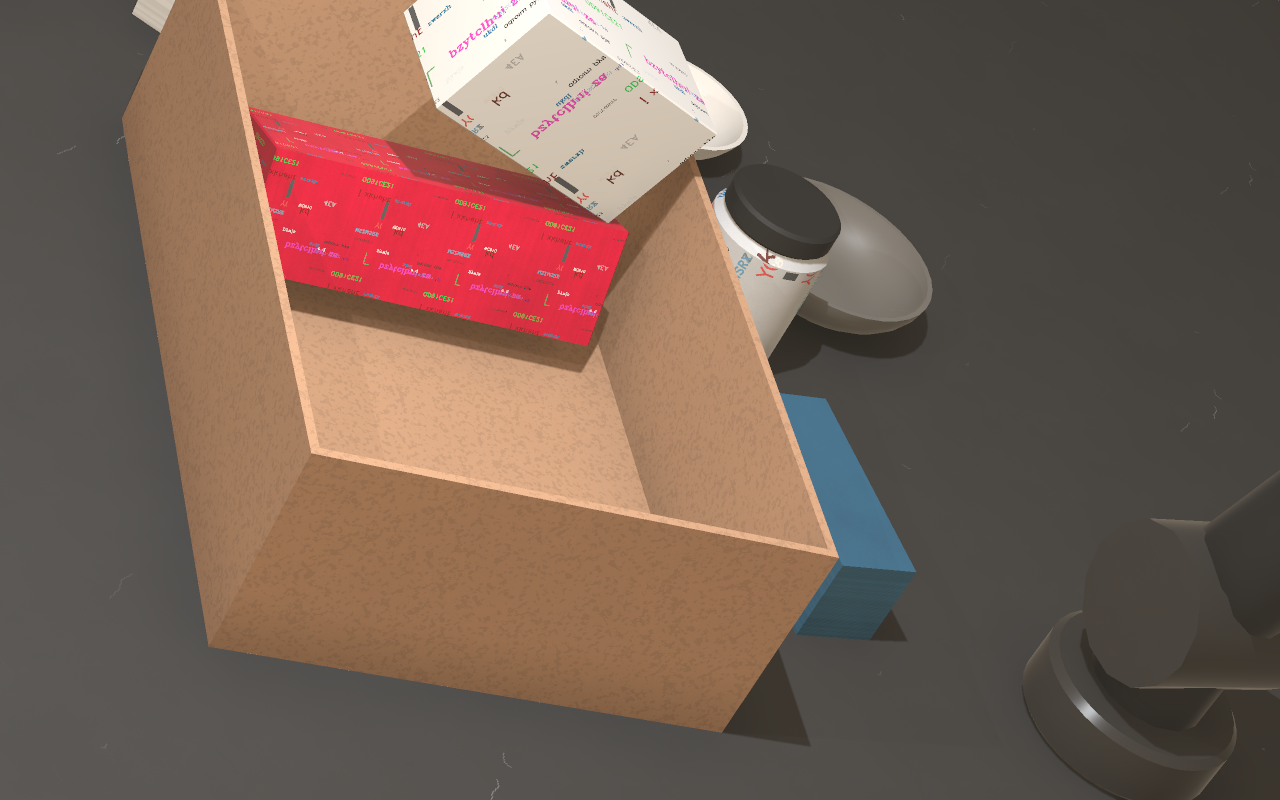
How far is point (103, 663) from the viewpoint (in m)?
1.414

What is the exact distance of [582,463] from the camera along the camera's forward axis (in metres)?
1.671

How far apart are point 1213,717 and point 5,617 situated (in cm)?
63.7

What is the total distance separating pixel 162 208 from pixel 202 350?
12.3 cm

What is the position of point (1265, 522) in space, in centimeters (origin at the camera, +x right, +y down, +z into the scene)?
(30.0, 5.9, 158.5)

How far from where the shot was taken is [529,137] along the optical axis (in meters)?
1.635

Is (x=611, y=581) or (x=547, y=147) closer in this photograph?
(x=611, y=581)

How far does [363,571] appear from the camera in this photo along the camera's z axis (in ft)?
4.724

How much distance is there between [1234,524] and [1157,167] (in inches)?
25.64

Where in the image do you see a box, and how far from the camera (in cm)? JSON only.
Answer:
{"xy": [433, 230], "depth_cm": 165.4}

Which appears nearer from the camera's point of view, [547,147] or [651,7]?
[547,147]

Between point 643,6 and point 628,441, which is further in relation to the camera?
point 643,6

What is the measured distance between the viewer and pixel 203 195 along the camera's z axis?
1.578 m

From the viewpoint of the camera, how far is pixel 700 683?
60.56 inches

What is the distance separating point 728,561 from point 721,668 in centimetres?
7.1

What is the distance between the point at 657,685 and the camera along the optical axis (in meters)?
1.533

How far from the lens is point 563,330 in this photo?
1.702 meters

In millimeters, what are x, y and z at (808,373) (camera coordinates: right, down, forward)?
(94, -15, 1834)
